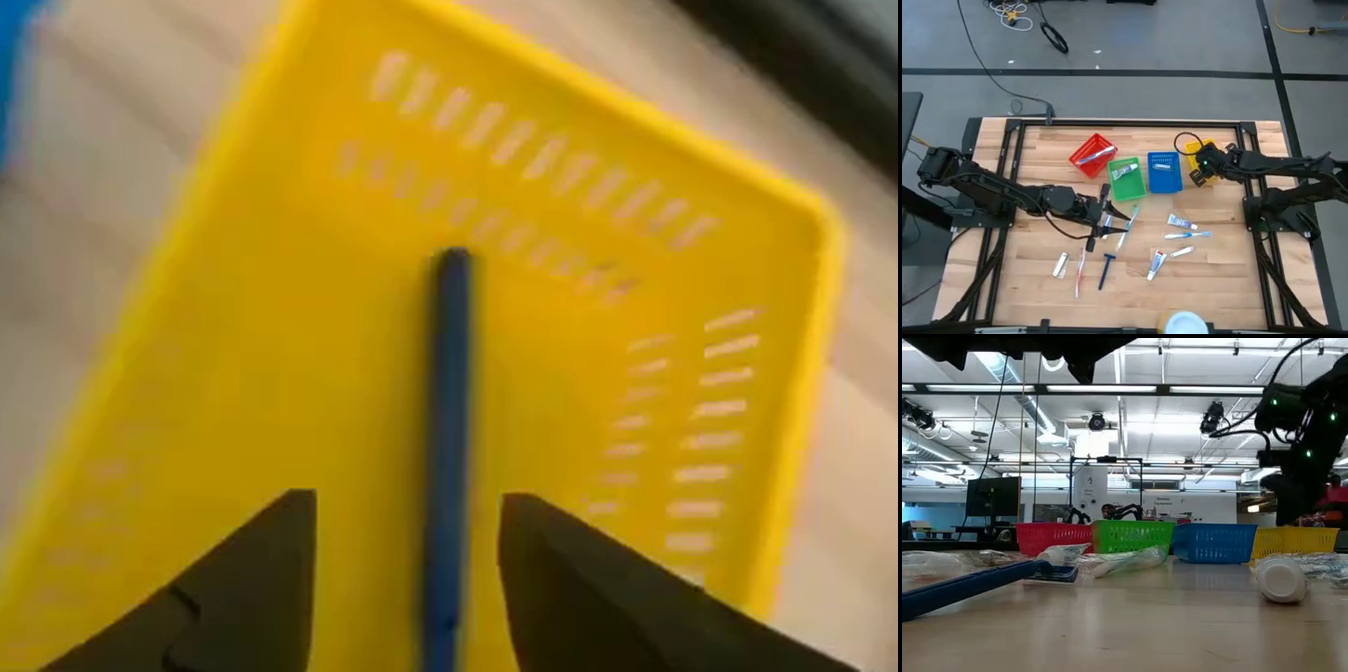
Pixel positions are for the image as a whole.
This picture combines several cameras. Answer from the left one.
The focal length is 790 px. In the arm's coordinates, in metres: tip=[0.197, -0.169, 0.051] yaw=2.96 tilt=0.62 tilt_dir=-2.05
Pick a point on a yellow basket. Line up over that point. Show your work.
Yellow basket: at (214, 383)
Where the gripper would land: (344, 536)
Offset right in the image ≈ -0.028 m
Offset up in the image ≈ 0.031 m
Image right, in the arm's axes = (cos(yaw), sin(yaw)) = (cos(2.96), sin(2.96)) = (-0.984, 0.181)
Image up, in the arm's axes = (-sin(yaw), cos(yaw)) = (-0.181, -0.984)
Move = offset right * image right + offset up * image up = -0.028 * (-0.984, 0.181) + 0.031 * (-0.181, -0.984) = (0.022, -0.036) m
Goal = tip + move = (0.197, -0.169) + (0.022, -0.036) = (0.219, -0.205) m
Length of the move = sqrt(0.022^2 + (-0.036)^2) = 0.042 m
Lined up before the move (within 0.02 m)? 0.042 >= 0.02, so no
